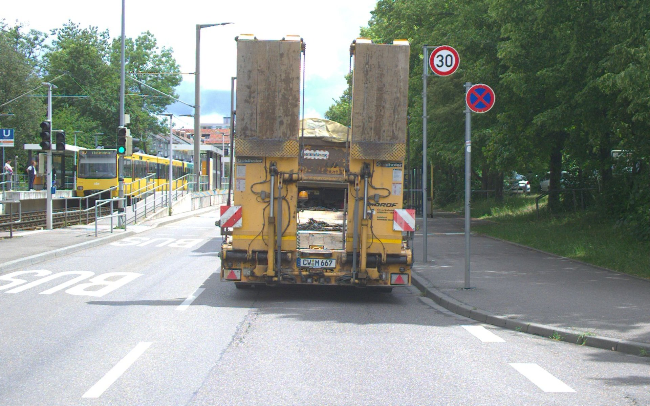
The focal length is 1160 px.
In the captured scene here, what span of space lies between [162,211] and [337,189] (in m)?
18.7

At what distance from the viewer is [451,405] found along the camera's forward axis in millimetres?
8316

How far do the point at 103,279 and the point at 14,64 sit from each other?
56.7 m

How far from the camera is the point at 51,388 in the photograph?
880cm

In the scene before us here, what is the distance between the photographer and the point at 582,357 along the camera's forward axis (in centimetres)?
1119

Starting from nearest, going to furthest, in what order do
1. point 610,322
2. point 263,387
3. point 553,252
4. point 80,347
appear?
point 263,387 → point 80,347 → point 610,322 → point 553,252

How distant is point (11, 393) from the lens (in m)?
8.55

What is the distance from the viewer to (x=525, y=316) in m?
13.8

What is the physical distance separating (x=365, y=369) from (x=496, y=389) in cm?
143

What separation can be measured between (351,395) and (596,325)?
502 centimetres

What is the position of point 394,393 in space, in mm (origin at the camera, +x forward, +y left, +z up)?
(8862, -546, -1481)

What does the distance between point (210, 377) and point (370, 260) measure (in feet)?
17.3

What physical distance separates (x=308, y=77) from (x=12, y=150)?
6138 cm

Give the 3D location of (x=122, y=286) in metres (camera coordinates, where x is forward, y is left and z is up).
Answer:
(17.24, 2.98, -1.29)

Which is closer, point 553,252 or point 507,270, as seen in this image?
point 507,270

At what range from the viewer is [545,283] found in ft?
59.6

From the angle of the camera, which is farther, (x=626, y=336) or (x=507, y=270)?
(x=507, y=270)

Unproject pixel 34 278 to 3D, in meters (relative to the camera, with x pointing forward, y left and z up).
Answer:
(18.09, 4.50, -1.24)

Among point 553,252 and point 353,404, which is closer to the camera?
point 353,404

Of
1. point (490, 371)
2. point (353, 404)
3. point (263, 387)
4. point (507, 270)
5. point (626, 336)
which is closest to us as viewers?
point (353, 404)

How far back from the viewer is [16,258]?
20.3 m

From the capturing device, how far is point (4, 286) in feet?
54.2

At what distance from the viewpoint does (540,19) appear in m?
18.0
